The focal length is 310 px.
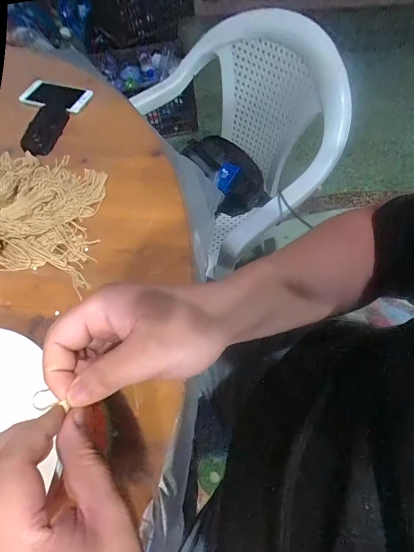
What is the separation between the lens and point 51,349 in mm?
200

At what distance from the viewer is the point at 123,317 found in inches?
7.85

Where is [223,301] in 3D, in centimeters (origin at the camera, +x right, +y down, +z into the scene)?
(1.2, 1.8, 22.1)

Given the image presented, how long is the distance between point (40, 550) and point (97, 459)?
0.177 ft

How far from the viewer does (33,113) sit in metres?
0.544

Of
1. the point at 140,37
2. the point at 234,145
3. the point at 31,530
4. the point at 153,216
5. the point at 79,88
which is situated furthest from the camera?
the point at 140,37

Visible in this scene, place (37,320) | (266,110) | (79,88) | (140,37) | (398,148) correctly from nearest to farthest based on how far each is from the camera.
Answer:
(37,320), (79,88), (266,110), (140,37), (398,148)

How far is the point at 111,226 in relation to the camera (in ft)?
1.439

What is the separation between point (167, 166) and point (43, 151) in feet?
0.682

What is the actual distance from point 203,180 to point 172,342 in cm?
43.7

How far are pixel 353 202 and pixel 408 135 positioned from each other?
16.58 inches

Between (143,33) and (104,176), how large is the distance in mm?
1134

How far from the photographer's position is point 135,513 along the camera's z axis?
0.277 meters

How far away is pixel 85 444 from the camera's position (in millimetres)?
182

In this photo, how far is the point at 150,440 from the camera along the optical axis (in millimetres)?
311

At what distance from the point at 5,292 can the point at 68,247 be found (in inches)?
3.81

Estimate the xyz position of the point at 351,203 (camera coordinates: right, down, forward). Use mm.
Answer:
(670, -336, 1432)

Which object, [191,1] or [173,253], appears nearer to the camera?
[173,253]

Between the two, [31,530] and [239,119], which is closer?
[31,530]

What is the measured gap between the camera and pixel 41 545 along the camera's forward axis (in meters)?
0.127

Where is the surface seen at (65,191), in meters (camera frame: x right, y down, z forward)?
(-0.204, -0.122, 0.445)

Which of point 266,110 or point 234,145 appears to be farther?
point 234,145

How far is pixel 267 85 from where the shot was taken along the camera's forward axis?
741 mm
